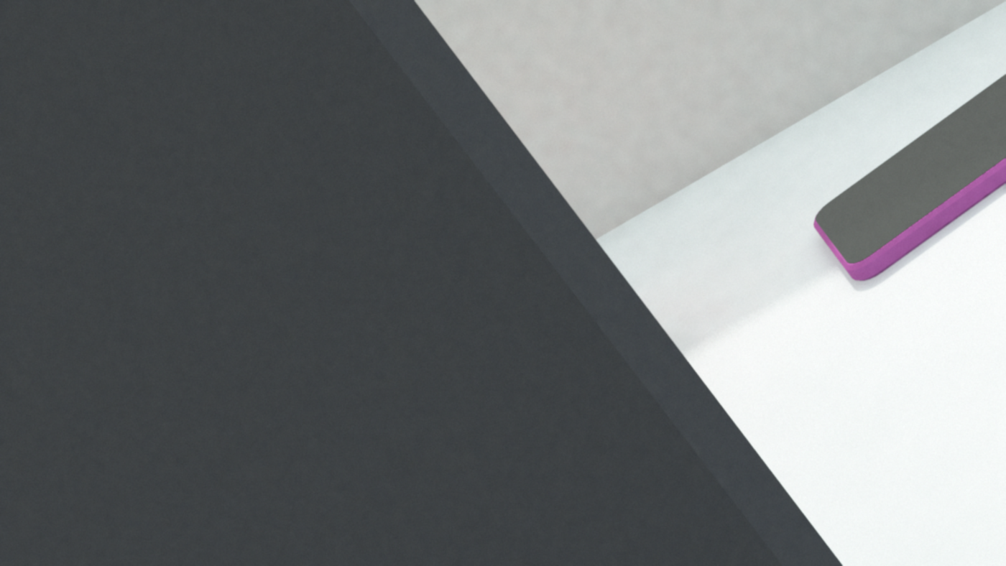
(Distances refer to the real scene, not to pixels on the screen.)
**Distance of the spot at pixel (952, 121) relative to the spot at pixel (884, 42)? Tell me briefly.**
Roughly 0.4 feet.

**Give the 3D distance separating the spot at pixel (931, 19) and the spot at pixel (669, 3). Tell me briefly.**
Roughly 0.4 feet.

**I need to know: is the spot at pixel (912, 383) nearer the camera than the spot at pixel (834, 3) is? Write 1 for yes and 0 for no.**
1

**Between the spot at pixel (834, 3) and the spot at pixel (597, 90), how far is it? Tell me briefly.**
approx 0.4 feet

**Depth of the spot at pixel (884, 42) from the viewer? Tell me briefly.**
4.4 feet.

**Camera-to-spot at pixel (952, 121) range? Tell me briefly.**
Close to 4.1 feet.

**What depth would a depth sensor at the camera report for the spot at pixel (669, 3)? Tell me briefly.**
Looks like 4.5 feet.

